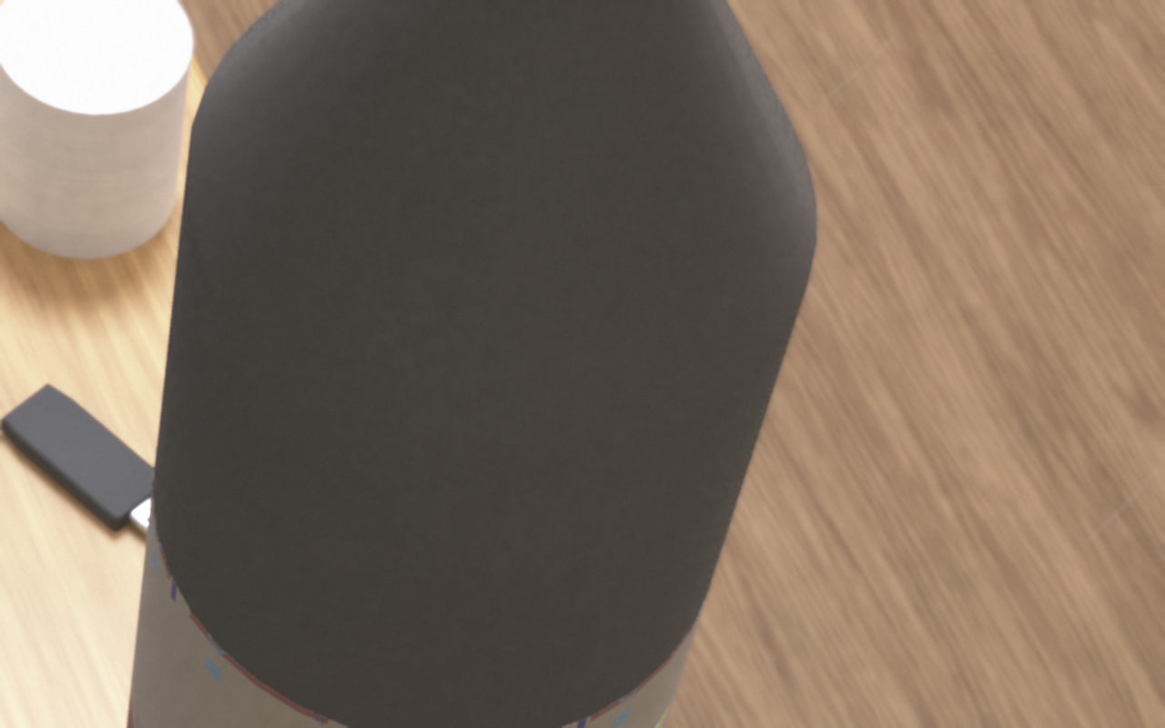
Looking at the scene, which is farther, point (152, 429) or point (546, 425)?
point (152, 429)

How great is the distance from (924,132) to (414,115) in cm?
159.5

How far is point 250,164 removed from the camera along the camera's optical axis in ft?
1.677

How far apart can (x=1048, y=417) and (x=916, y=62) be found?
239mm

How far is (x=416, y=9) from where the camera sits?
0.488m

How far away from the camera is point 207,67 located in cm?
202.1

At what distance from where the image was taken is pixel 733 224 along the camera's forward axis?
509mm

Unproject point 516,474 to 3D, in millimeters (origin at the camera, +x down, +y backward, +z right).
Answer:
(15, -511, -9)

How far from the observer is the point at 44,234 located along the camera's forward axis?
2.623 ft

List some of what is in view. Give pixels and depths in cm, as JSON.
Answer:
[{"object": "cylinder", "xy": [91, 121], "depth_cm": 76.8}]

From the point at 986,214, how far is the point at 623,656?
149.7 cm

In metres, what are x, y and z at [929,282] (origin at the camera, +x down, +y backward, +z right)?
(-0.043, -2.008, 0.181)

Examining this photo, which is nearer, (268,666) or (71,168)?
(268,666)

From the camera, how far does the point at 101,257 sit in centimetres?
80.5

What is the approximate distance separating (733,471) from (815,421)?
1.400m

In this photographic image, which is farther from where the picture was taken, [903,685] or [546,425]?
[903,685]

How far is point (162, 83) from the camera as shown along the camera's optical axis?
774mm

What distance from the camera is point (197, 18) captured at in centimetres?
204.0
